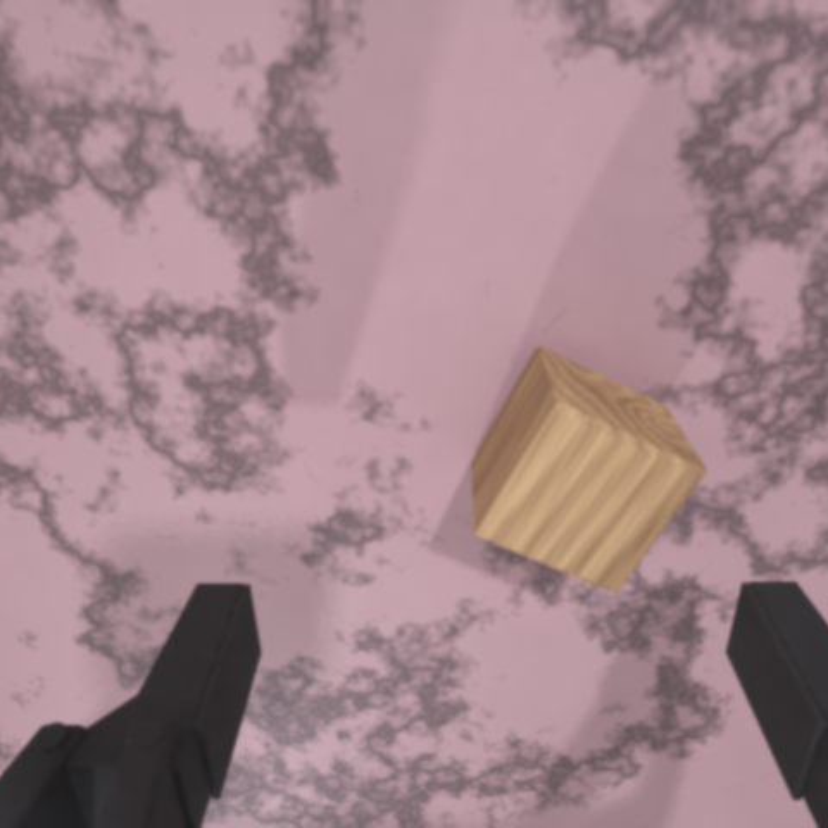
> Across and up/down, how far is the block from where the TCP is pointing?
Right by 0.5 in, then up by 1.5 in
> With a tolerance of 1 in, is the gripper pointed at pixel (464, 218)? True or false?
False
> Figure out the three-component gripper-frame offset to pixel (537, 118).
Right by 0.3 in, then up by 3.7 in, then forward by 1.2 in
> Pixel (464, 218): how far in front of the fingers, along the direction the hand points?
1.2 in
